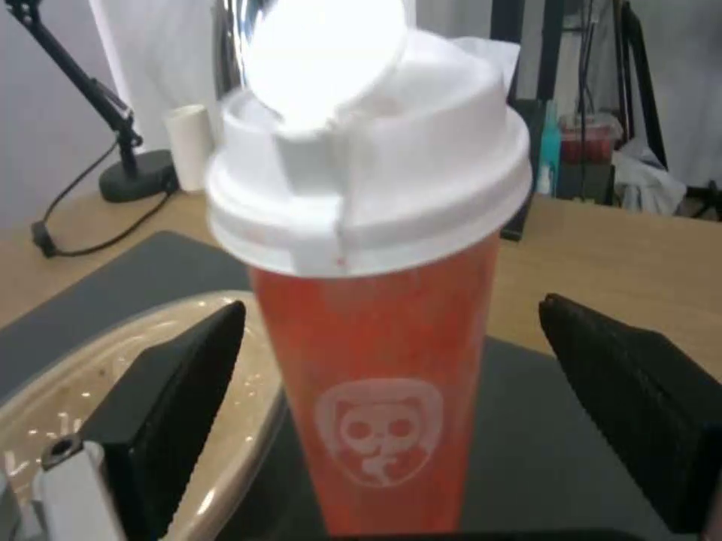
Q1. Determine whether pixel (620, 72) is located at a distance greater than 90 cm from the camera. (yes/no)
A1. Yes.

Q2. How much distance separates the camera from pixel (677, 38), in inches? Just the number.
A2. 84.2

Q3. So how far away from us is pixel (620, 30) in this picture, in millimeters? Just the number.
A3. 1923

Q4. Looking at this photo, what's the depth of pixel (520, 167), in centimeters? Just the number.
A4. 8.1

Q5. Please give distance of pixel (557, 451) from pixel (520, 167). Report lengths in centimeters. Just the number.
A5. 20.8

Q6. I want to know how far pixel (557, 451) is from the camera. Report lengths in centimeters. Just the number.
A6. 23.5

